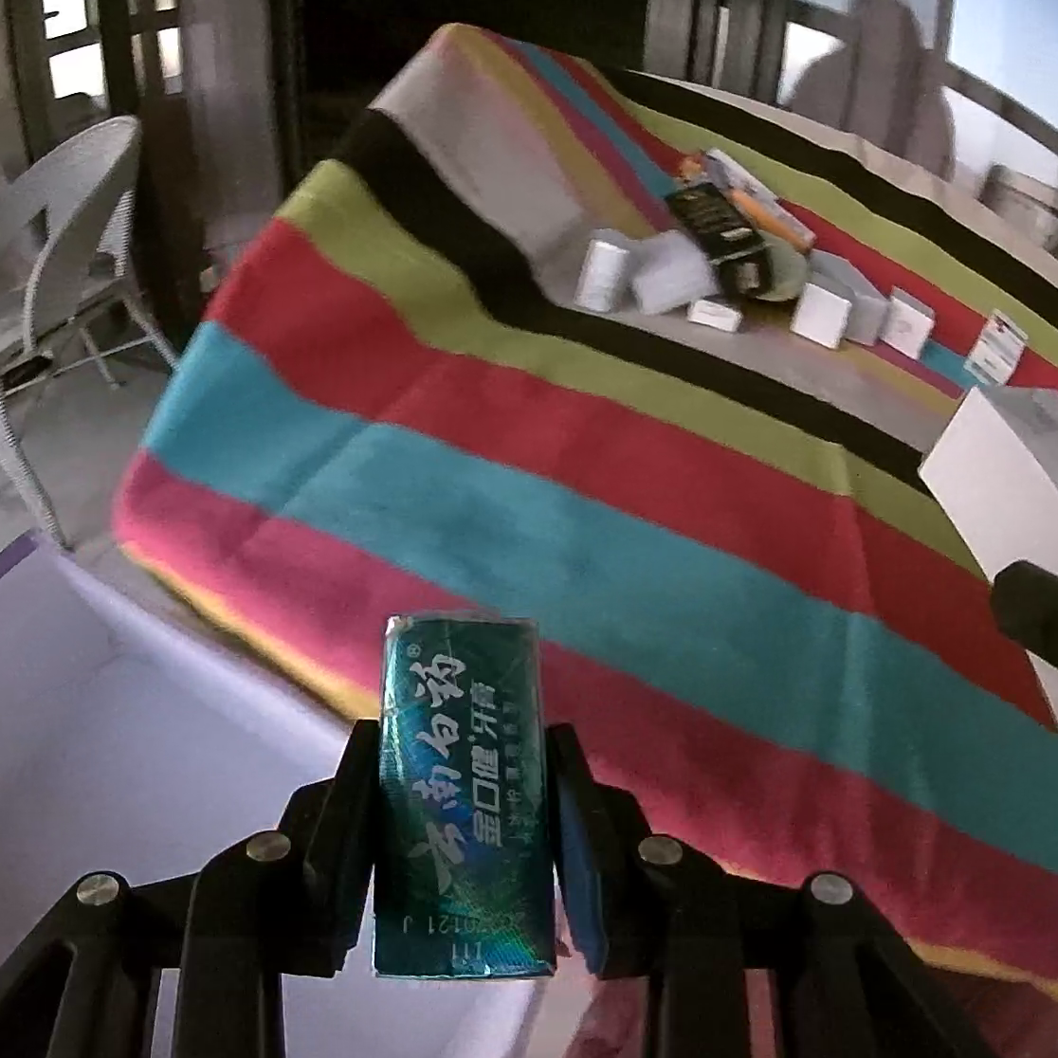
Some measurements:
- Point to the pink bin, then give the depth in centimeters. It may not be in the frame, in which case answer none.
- none
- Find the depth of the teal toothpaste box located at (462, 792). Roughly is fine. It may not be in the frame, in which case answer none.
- 9 centimetres, roughly.
